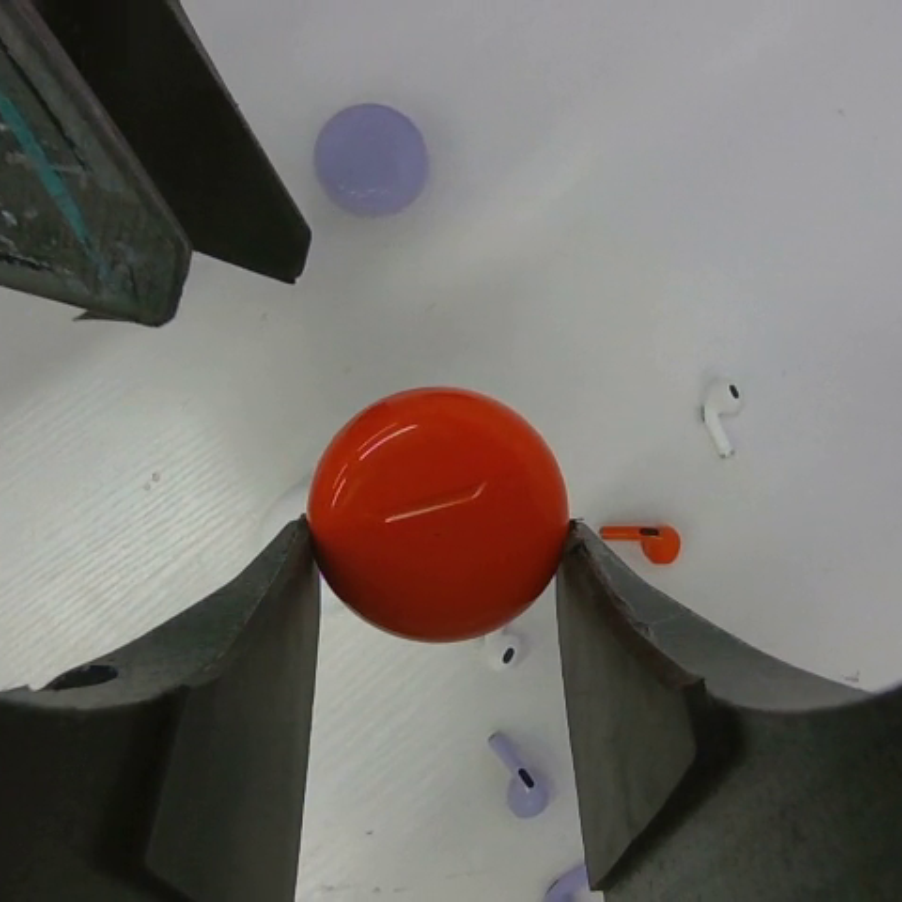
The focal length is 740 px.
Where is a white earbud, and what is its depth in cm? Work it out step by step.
Location: (722, 399)
Edge pixels: (714, 444), (726, 381)
Size in pixels = √((726 − 714)² + (444 − 381)²) = 64 px
True size ≈ 2.7 cm
Distance = focal length × true size / size in pixels = 740 × 2.7 / 64 = 31.2 cm
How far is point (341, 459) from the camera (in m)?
0.131
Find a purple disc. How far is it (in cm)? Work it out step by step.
Location: (371, 151)
Edge pixels: (314, 159), (427, 159)
Size in pixels = 427 − 314 = 113 px
True size ≈ 4.8 cm
Distance = focal length × true size / size in pixels = 740 × 4.8 / 113 = 31.4 cm
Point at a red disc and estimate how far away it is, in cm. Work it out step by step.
Location: (438, 512)
Edge pixels: (309, 514), (568, 514)
Size in pixels = 568 − 309 = 259 px
True size ≈ 4.7 cm
Distance = focal length × true size / size in pixels = 740 × 4.7 / 259 = 13.4 cm
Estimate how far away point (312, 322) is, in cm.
31.6
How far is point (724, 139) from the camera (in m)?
0.343
